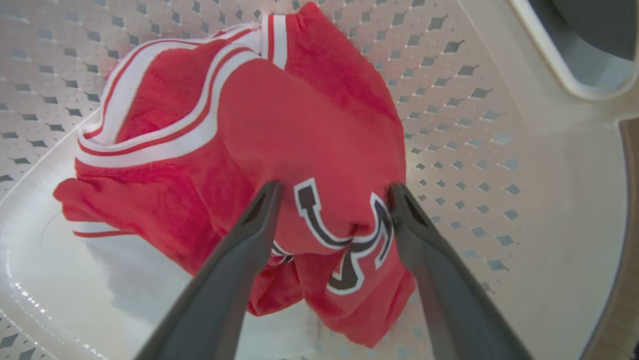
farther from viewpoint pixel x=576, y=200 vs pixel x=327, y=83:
Pixel x=327, y=83
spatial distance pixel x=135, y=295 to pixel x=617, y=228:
10.1 in
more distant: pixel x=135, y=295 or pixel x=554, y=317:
Pixel x=135, y=295
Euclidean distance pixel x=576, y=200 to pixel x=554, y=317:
1.9 in
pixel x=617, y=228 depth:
3.8 in
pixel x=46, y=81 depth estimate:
4.3 in
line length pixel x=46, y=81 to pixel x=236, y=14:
3.8 in
